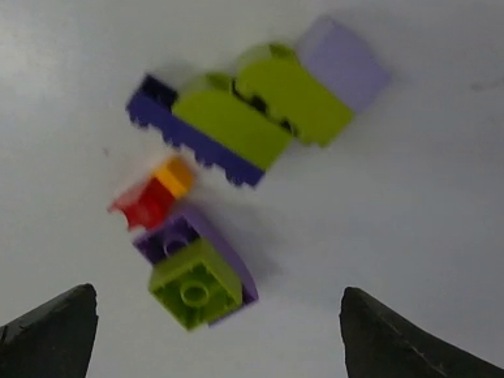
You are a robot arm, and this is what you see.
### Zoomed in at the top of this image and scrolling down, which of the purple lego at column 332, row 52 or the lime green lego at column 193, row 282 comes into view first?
the purple lego

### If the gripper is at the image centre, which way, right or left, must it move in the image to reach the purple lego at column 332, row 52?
right

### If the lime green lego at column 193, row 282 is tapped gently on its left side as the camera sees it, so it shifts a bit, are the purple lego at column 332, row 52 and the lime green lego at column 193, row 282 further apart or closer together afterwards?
closer together

